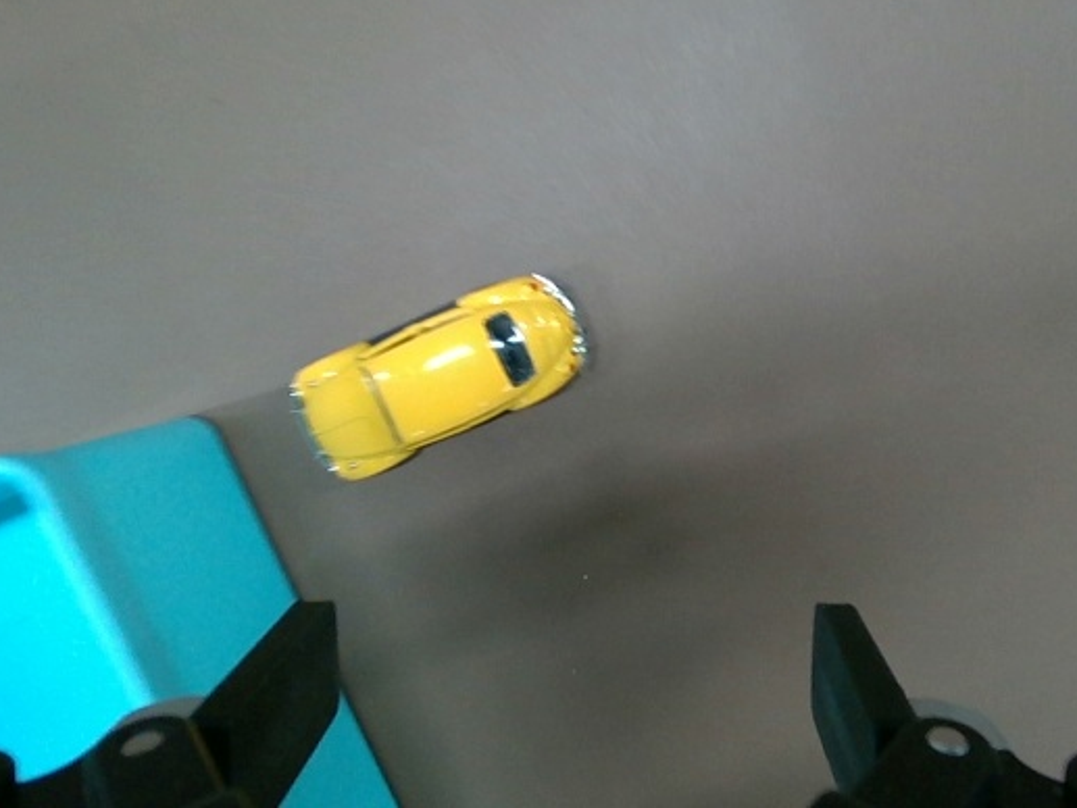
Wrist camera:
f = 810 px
A grasp on the car requires a jaw opening of about 4 centimetres.
In the real world, the longest dimension of the car is about 11 centimetres.
